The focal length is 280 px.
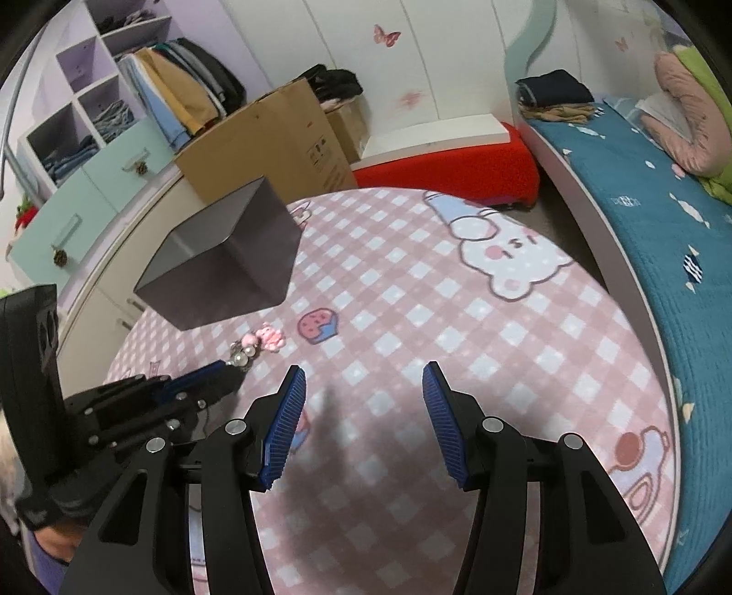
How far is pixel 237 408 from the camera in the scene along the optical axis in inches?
6.58

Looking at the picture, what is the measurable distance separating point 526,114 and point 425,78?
49.6cm

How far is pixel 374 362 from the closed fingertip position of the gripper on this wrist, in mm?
25

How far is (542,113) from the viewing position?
2.510 feet

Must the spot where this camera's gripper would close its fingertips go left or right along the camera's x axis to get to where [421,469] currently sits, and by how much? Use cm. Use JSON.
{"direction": "right", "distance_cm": 2.6}

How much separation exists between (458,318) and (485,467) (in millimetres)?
97

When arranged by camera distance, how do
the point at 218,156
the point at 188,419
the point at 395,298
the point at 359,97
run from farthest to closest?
1. the point at 359,97
2. the point at 218,156
3. the point at 395,298
4. the point at 188,419

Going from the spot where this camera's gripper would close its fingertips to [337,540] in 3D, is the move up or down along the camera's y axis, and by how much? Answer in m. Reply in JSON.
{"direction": "down", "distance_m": 0.075}

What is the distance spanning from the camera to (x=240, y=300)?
0.686ft

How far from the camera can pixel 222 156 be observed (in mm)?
715

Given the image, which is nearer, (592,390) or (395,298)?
(592,390)

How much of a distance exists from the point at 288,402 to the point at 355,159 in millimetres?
1222

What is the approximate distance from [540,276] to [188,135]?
1204mm

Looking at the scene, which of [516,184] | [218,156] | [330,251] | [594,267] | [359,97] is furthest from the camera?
[359,97]

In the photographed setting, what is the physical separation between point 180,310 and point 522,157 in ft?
4.00

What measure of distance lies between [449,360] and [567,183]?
3.026 ft

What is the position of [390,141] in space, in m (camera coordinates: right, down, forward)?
(0.133, -0.748, 1.142)

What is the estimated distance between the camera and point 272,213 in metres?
0.22

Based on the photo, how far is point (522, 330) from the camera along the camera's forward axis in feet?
0.42

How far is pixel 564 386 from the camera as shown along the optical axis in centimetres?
10.4

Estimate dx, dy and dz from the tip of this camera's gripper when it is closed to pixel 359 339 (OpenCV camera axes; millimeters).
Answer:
(-2, -16, 36)

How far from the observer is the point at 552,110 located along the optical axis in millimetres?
729

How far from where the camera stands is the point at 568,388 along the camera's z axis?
10.2 cm

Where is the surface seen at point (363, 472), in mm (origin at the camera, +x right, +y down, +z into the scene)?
(1, 80, 118)

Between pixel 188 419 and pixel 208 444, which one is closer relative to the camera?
pixel 208 444

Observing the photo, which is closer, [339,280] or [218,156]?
[339,280]

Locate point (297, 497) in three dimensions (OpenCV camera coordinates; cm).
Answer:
(-3.3, 10.0, 11.9)
